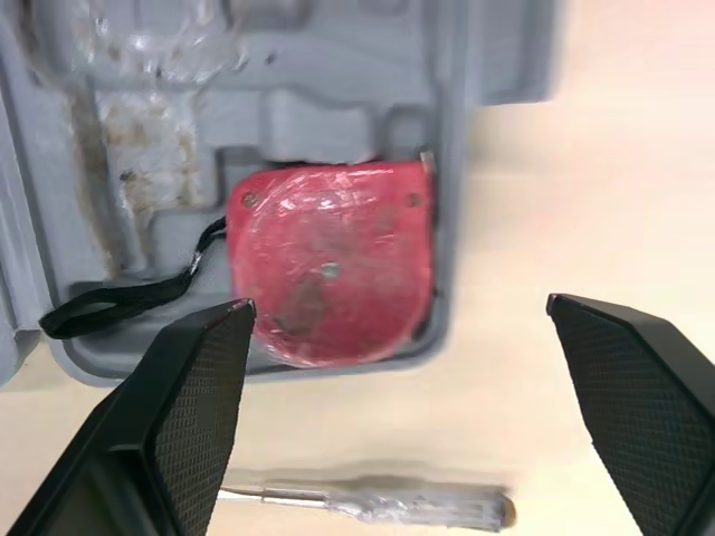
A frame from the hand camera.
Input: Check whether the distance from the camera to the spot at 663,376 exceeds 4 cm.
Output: yes
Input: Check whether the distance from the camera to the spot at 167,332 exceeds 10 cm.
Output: no
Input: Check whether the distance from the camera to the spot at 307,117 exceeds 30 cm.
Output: no
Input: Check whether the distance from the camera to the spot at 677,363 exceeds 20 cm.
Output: no
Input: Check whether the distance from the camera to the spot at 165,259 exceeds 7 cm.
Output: yes
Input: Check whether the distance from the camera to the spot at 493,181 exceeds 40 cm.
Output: no
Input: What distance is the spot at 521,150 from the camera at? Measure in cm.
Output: approximately 14.8 cm
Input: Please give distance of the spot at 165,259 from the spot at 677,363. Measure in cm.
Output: approximately 13.0 cm
